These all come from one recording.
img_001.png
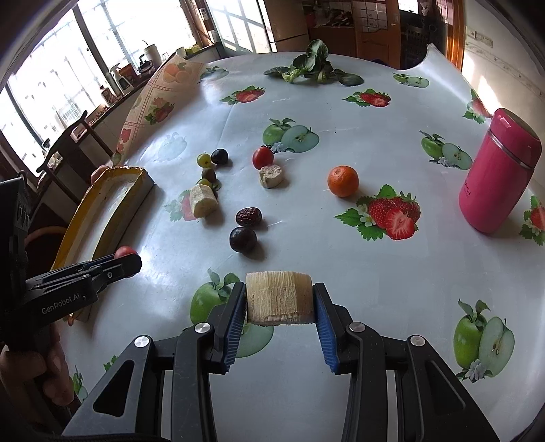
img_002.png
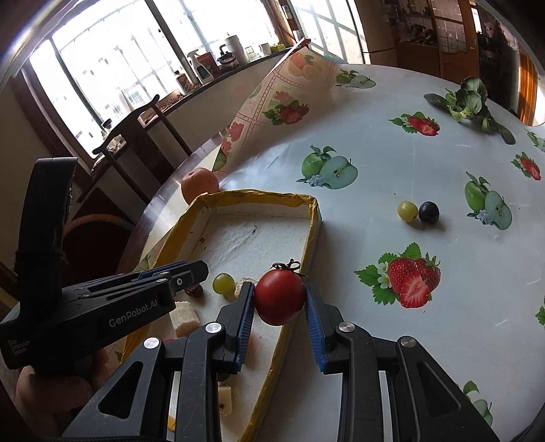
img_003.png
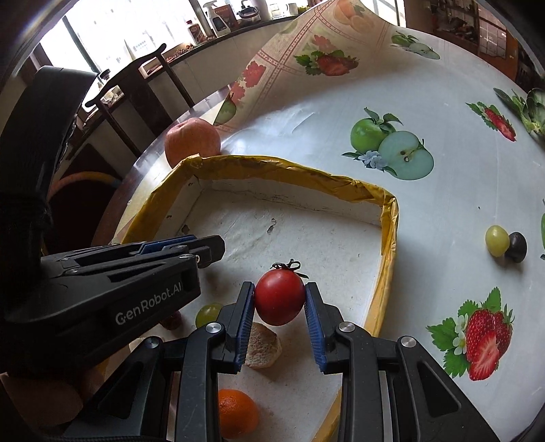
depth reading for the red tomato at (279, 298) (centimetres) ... 10.7
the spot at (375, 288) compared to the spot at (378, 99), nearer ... spot at (375, 288)
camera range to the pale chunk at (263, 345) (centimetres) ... 11.5
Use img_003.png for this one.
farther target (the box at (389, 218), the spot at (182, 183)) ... spot at (182, 183)
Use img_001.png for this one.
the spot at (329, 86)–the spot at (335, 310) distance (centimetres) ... 43.5
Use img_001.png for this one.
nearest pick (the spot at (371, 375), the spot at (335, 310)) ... spot at (371, 375)
